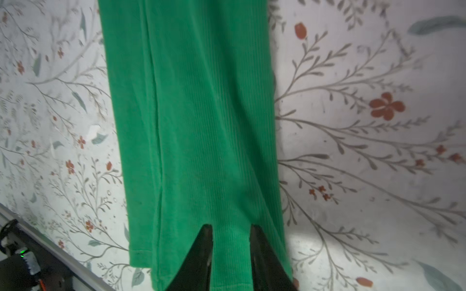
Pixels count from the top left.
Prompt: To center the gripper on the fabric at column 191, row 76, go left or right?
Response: Easy: left.

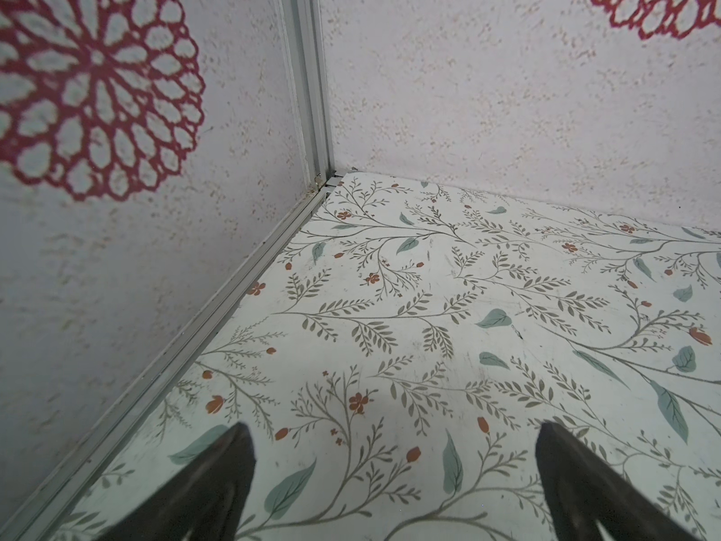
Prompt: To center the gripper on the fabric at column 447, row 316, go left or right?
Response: Easy: right.

